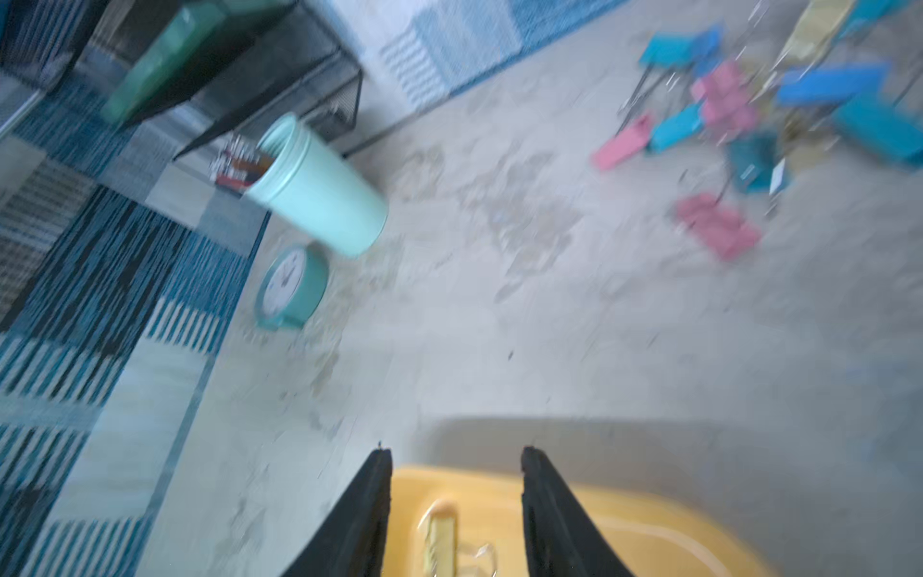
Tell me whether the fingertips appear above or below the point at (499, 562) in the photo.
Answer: above
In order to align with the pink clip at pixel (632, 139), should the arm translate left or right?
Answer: right
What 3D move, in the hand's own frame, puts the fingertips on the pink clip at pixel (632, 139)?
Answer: right by 6.5 in, up by 2.6 in, forward by 10.7 in
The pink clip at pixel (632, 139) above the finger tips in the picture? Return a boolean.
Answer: true
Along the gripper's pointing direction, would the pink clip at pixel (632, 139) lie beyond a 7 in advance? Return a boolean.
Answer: true
